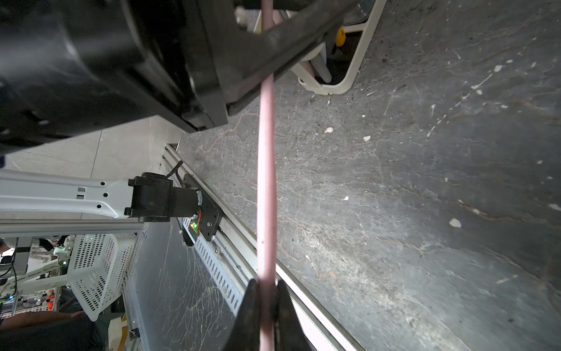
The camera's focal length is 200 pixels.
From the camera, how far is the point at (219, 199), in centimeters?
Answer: 42.6 centimeters
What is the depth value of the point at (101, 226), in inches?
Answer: 24.8 inches
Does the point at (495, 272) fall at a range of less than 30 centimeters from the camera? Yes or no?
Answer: Yes
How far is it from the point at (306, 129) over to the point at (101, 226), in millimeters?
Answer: 712 millimeters
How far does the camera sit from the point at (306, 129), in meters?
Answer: 0.298 meters
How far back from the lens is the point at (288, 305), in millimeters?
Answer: 73 millimeters
